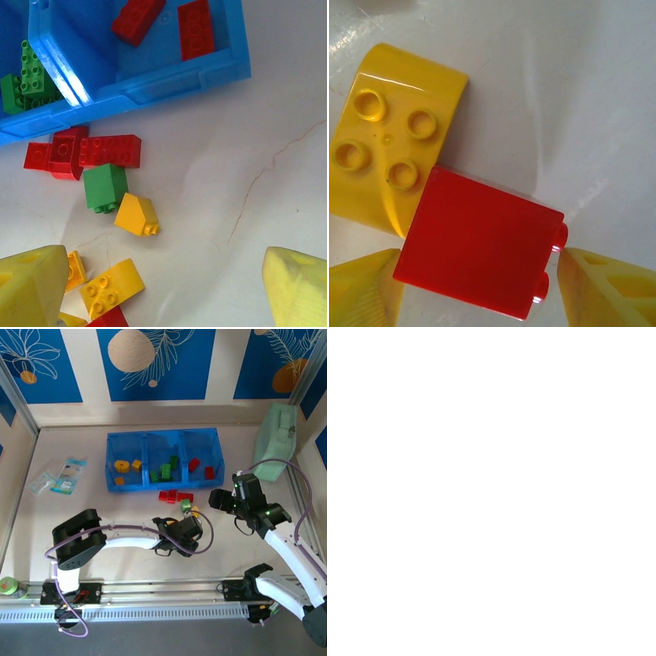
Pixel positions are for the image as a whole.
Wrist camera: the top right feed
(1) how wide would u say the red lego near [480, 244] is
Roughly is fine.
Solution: 4 cm.
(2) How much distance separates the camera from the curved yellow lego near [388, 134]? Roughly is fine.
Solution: 8 cm.
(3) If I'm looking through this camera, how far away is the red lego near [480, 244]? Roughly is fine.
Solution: 7 cm.
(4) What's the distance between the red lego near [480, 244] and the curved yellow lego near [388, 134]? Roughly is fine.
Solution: 4 cm.
